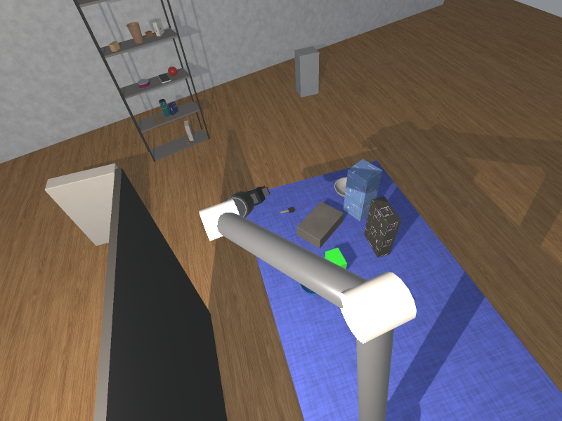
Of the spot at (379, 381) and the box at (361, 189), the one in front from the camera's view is the spot at (379, 381).
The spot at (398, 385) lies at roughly 73.1 cm from the camera.
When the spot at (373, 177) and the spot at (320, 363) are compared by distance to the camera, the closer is the spot at (320, 363).
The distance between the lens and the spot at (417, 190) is 229.2 cm.
